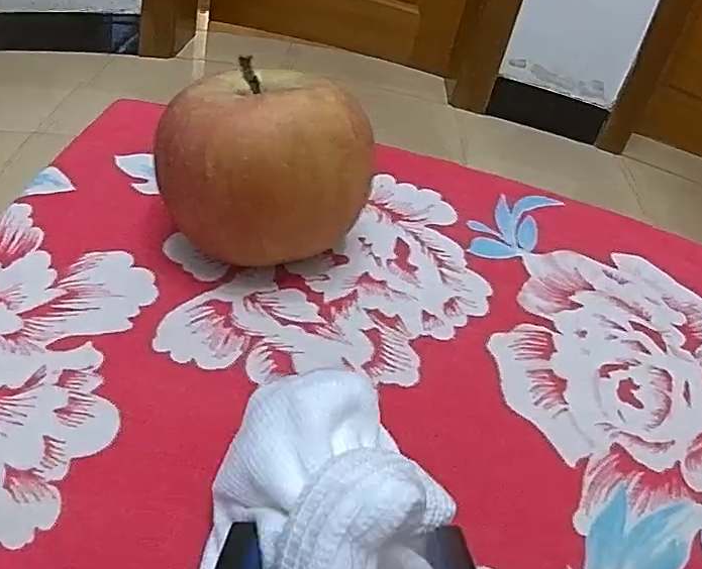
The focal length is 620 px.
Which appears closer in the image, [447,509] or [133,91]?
[447,509]

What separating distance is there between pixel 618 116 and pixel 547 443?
1758 mm

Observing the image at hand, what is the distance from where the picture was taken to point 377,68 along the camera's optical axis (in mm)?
1803

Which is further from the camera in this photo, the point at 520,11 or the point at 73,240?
the point at 520,11

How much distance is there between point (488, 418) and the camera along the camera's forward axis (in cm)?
17.8

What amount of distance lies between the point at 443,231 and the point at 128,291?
0.403 feet

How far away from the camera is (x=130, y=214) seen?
0.723ft

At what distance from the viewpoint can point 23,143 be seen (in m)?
1.239

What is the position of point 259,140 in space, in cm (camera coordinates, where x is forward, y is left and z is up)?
(17.2, 2.6, 4.1)

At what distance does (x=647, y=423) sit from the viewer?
0.189m

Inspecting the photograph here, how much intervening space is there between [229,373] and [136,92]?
4.879ft

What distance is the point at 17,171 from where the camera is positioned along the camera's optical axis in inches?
45.82

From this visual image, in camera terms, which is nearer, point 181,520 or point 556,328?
point 181,520

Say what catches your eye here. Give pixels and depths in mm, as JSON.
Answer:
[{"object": "bunched white cloth wad", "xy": [351, 523], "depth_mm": 101}, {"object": "tabletop", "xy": [615, 361], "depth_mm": 209}, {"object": "apple", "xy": [263, 164], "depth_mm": 173}]

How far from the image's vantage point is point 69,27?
61.48 inches

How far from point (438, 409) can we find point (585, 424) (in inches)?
1.94

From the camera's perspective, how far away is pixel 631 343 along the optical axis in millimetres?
219

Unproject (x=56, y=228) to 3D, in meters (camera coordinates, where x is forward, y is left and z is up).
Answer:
(0.208, 0.107, 0.023)
